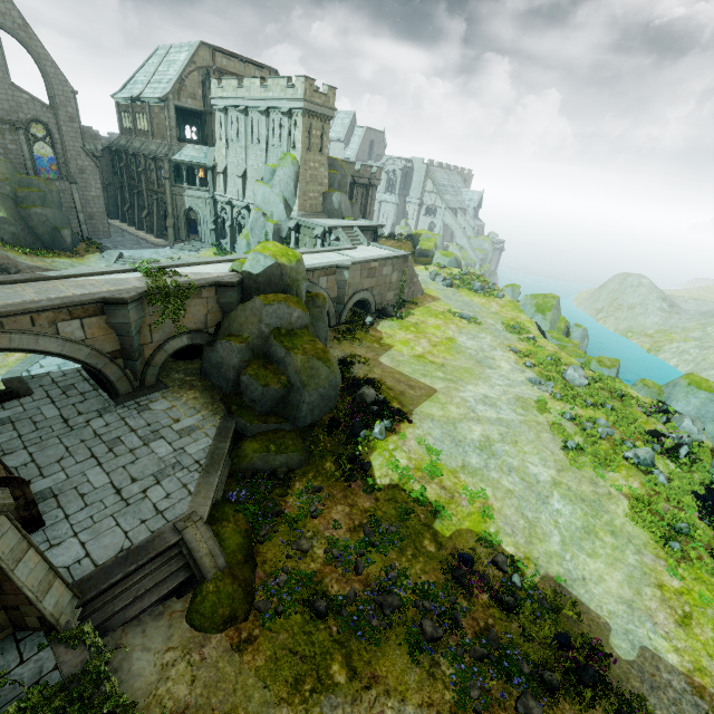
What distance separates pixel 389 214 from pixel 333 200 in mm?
39928

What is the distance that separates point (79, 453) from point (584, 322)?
242ft

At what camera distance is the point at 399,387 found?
20.7 meters

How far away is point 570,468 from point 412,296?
2308 centimetres

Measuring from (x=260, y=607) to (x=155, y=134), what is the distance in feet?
162

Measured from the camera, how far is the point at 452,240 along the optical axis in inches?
2958

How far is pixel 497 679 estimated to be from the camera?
995 cm

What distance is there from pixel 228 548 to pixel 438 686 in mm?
7382

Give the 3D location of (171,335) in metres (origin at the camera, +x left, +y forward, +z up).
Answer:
(9.12, 17.53, 1.07)

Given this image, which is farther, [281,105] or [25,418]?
[281,105]

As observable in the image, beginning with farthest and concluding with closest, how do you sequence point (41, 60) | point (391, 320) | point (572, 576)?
point (41, 60) > point (391, 320) > point (572, 576)

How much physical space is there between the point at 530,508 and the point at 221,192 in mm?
41466

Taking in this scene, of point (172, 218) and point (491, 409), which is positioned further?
point (172, 218)

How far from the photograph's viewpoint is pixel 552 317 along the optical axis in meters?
35.5

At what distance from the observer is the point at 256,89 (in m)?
33.0

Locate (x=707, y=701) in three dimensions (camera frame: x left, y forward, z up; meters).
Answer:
(-10.00, 10.17, -9.81)

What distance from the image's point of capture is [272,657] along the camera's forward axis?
972 cm

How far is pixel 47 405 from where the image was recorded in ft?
51.5

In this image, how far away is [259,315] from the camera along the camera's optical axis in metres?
16.9

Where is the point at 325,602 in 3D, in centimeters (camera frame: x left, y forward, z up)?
(97, 1084, -747)

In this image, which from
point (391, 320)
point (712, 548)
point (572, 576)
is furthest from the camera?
point (391, 320)

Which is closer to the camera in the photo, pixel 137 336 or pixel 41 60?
pixel 137 336

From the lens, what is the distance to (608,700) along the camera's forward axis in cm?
963
